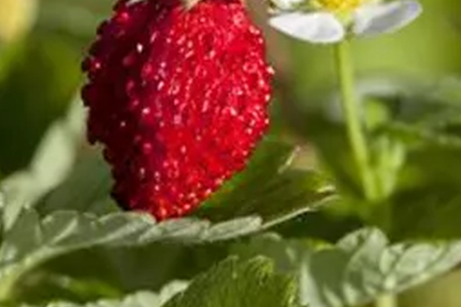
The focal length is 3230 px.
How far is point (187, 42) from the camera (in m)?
0.235
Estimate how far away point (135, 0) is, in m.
0.238
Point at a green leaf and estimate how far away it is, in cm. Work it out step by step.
Location: (104, 233)
Opposite edges: (2, 244), (262, 222)
Size in the image = sqrt((262 - 2)^2 + (244 - 222)^2) = 261 px
Actual size: about 1.9 cm
Distance from the camera = focal length * actual size / size in the image = 3230 * 1.9 / 261 = 23.5 cm
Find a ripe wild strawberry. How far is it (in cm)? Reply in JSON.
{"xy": [176, 82], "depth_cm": 23.5}
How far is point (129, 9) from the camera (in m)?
0.238
